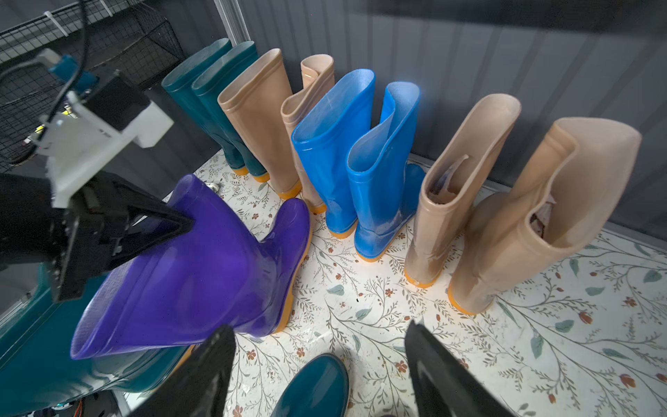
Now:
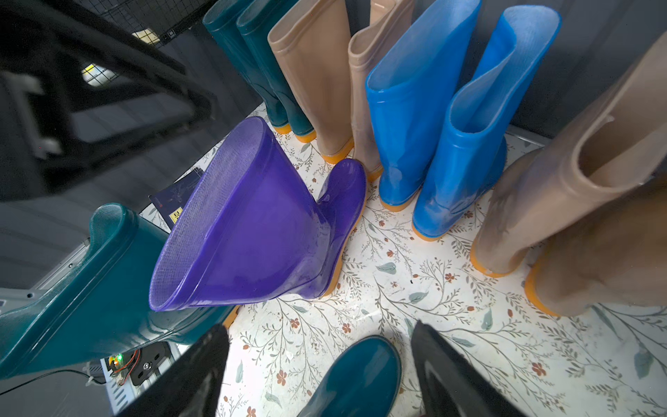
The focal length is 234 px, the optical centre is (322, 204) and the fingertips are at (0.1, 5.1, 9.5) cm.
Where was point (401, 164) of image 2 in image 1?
[335, 197]
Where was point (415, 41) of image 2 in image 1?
[332, 104]
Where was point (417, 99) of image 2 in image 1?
[335, 146]
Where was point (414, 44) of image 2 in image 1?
[332, 106]
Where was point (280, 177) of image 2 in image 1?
[213, 223]
